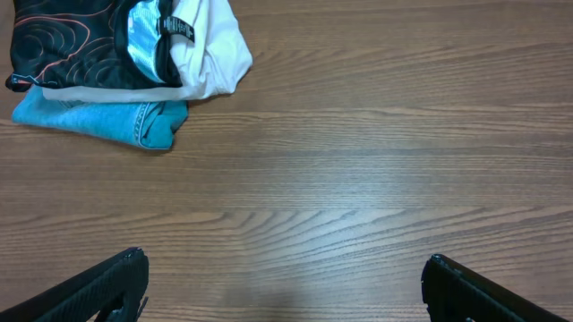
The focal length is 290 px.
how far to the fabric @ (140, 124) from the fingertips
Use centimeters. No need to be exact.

Approx. 40 centimetres.

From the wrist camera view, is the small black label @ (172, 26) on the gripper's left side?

Yes.

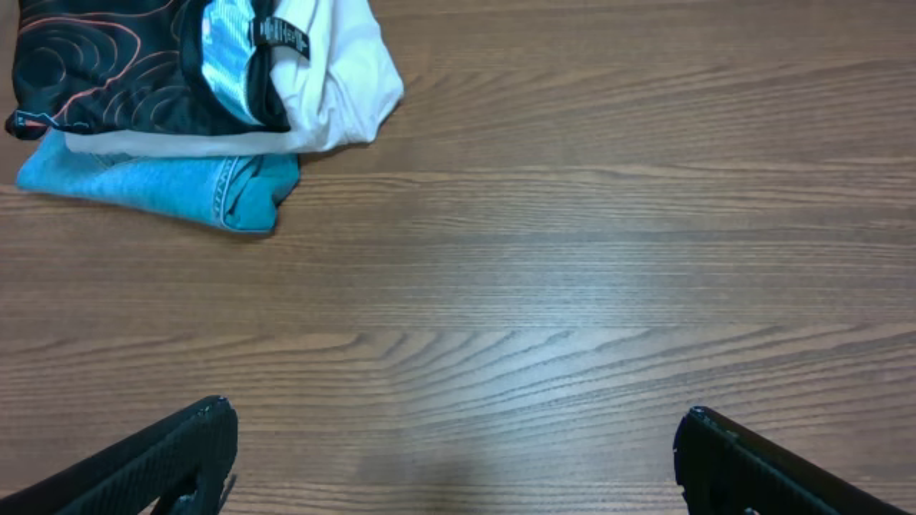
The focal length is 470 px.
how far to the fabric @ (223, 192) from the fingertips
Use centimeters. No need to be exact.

Approx. 39 centimetres.

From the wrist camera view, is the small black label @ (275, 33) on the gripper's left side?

Yes.

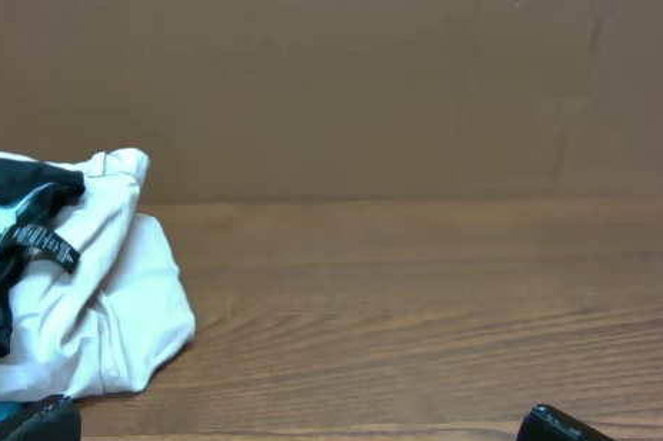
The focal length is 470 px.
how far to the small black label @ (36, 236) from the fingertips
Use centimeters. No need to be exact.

Approx. 29 centimetres.

